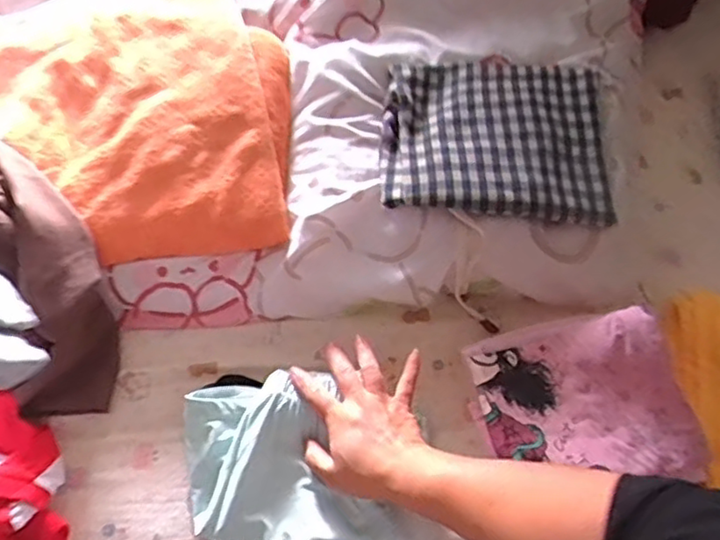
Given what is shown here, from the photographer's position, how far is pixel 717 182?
786 millimetres

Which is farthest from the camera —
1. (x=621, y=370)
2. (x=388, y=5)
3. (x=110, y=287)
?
(x=388, y=5)

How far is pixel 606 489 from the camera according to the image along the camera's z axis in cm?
41.1

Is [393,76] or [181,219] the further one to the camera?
[393,76]

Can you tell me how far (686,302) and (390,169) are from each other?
338 mm

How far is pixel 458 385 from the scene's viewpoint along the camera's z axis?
671 mm

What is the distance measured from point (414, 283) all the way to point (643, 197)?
12.36 inches

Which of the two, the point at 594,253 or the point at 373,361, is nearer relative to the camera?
the point at 373,361

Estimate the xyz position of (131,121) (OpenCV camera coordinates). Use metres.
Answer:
(-0.235, -0.152, 0.671)

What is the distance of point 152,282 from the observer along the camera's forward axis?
670mm

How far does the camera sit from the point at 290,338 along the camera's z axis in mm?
676

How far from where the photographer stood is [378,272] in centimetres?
66.3

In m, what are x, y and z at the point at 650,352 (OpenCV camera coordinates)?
(0.251, 0.072, 0.581)

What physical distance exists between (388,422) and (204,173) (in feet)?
1.01

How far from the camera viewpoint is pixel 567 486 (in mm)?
443

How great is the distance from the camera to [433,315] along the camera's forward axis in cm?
69.4

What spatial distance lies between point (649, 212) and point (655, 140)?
0.09 meters

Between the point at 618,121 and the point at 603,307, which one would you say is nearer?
the point at 603,307

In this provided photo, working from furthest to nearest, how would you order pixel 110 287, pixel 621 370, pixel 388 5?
1. pixel 388 5
2. pixel 110 287
3. pixel 621 370

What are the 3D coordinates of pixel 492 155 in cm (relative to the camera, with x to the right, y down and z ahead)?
(13.0, -11.3, 65.6)

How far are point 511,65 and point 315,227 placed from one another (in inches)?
11.09

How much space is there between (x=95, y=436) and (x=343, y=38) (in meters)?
0.51

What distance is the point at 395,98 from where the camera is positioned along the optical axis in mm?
700
